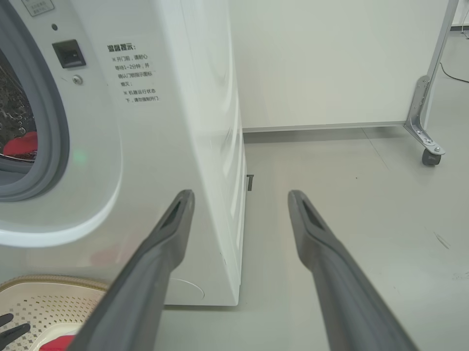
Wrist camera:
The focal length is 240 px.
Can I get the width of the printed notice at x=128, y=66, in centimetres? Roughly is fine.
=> 4 cm
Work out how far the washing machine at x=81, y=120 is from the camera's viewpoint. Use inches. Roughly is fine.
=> 9 in
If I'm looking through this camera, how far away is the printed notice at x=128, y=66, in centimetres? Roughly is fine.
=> 18 cm
